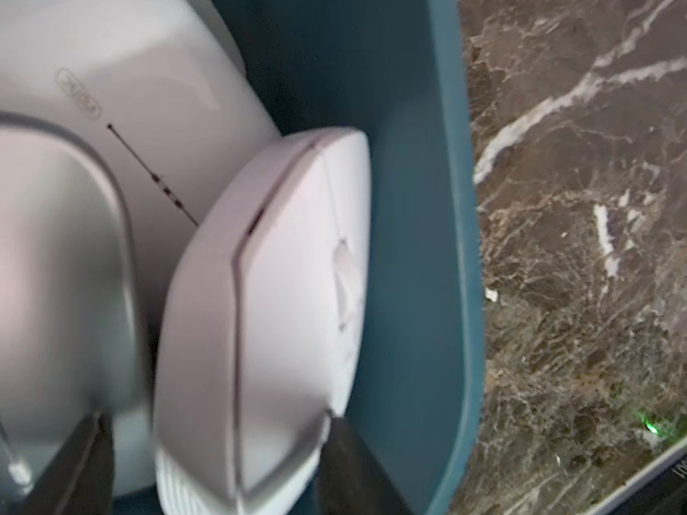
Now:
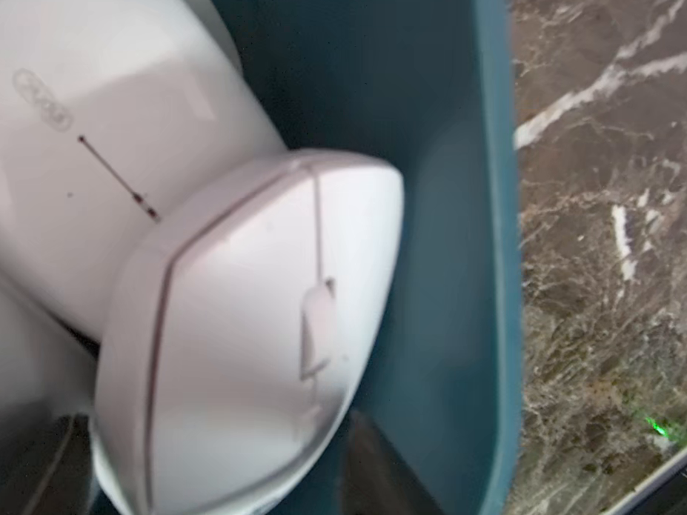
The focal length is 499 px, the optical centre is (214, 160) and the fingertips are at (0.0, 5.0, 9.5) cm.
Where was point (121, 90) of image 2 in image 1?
[141, 85]
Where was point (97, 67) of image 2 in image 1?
[122, 66]
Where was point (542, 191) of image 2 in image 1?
[526, 189]
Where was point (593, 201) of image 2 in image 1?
[575, 200]
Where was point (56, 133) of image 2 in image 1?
[89, 121]
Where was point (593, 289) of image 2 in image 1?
[578, 284]
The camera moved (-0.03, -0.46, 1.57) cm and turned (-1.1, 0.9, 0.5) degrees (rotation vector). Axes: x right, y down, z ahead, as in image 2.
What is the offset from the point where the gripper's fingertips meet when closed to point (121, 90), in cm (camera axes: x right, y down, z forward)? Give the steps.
In image 1: (141, 85)
Lens distortion: small
With the camera's turn undone = (141, 85) rotated by (1.1, -0.9, -0.5) degrees = (132, 76)
Parallax in y = 76 − 90 = -14 px
Pixels from centre = 76 − 160 = -84 px
Depth = (focal length × move down − pixels from centre × move ahead) ÷ parallax = (499 × (-0.46) − (-84) × 1.57) ÷ (-14) = (-229.54 − (-131.88)) ÷ (-14) = -97.66 ÷ (-14) = 7.0 cm
Right of the camera = (x − centre x) × depth ÷ focal length = (121 − 214) × 7.0 ÷ 499 = -1.3 cm
Down from the camera = (y − centre y) × depth ÷ focal length = (90 − 160) × 7.0 ÷ 499 = -1.0 cm
Offset = (right, down, depth) − fingertips = (-1.3, -1.0, 7.0) − (0.0, 5.0, 9.5) = (-1.3, -6.0, -2.5) cm
Would closing now pinch that exact spot? no
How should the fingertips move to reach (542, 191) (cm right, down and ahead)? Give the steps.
In image 1: (526, 189)
Lens distortion: small
With the camera's turn undone = (526, 189) rotated by (1.1, -0.9, -0.5) degrees = (515, 177)
Parallax in x = 515 − 542 = -27 px
Pixels from centre = 515 − 214 = 301 px
Depth = (focal length × move right − pixels from centre × move ahead) ÷ parallax = (499 × (-0.03) − 301 × 1.57) ÷ (-27) = (-14.97 − 472.57) ÷ (-27) = -487.54 ÷ (-27) = 18.1 cm
Right of the camera ≈ 12.0 cm
Down from the camera ≈ 1.0 cm
Offset = (right, down, depth) − fingertips = (12.0, 1.0, 18.1) − (0.0, 5.0, 9.5) = (12.0, -4.0, 8.6) cm
Would closing now pinch that exact spot? no
